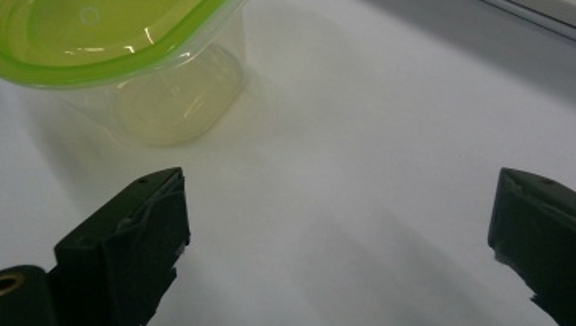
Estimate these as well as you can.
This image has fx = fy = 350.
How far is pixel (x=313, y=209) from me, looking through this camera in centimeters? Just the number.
14.6
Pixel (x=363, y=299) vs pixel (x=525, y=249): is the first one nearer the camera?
No.
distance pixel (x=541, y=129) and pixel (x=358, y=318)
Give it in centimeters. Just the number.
11.5
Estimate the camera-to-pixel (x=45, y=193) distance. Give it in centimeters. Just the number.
17.0
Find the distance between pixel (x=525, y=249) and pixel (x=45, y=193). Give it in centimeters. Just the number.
19.3
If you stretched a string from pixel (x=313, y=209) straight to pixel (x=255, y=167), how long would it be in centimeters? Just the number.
3.4
